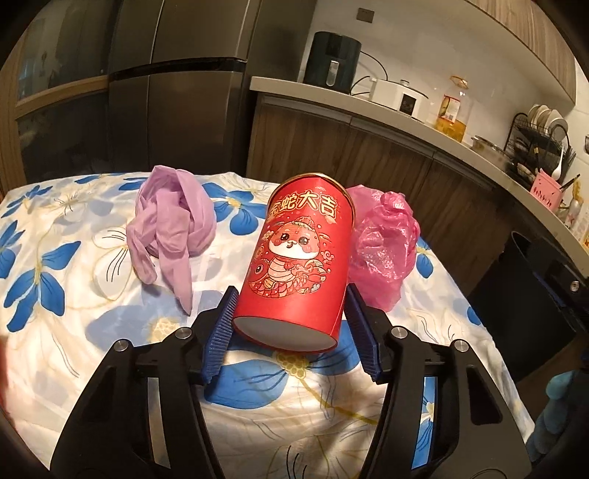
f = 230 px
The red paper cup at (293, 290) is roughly 5cm across.
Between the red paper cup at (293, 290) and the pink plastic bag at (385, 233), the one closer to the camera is the red paper cup.
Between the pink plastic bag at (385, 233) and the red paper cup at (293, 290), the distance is 10cm.
